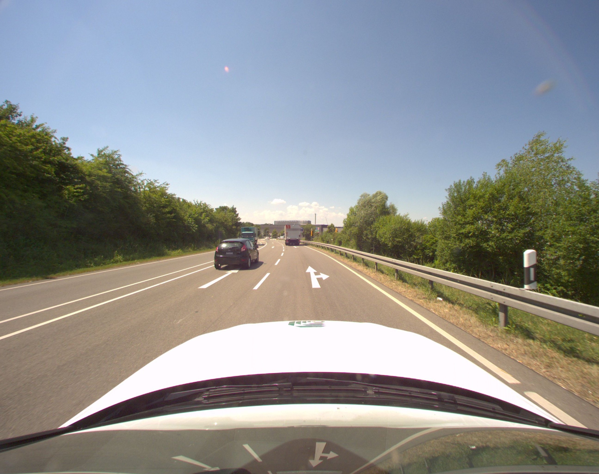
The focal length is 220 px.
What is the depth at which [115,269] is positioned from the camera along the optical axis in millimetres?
11474

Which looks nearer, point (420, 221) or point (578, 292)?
point (578, 292)

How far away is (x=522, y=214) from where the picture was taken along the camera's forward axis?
44.9 feet

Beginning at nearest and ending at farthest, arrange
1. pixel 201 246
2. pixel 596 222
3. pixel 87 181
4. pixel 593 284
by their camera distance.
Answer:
pixel 596 222 < pixel 593 284 < pixel 87 181 < pixel 201 246

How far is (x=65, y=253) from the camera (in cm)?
1231

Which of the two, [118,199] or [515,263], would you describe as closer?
[515,263]

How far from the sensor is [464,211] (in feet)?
52.0

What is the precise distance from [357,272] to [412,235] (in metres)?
20.2

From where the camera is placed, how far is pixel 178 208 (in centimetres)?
2894

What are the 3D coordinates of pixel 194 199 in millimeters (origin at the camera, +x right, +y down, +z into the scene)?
(-19990, -6606, 41075)

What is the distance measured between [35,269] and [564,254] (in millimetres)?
24057

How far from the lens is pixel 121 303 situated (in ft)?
17.5

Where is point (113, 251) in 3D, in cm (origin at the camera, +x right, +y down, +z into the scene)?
(-1383, 112, 1630)

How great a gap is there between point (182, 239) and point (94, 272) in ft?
64.3

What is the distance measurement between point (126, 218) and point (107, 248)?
4934 millimetres

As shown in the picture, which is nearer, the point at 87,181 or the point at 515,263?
the point at 515,263

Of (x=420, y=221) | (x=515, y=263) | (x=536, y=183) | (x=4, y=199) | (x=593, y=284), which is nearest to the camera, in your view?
(x=4, y=199)

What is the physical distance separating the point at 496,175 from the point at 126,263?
25694 mm

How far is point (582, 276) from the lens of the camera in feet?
35.2

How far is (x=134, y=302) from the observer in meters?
5.38

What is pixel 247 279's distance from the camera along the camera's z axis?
813cm

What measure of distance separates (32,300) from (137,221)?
14.9m

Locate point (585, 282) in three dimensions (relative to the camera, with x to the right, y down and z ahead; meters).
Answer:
(14.71, 2.43, 11.71)
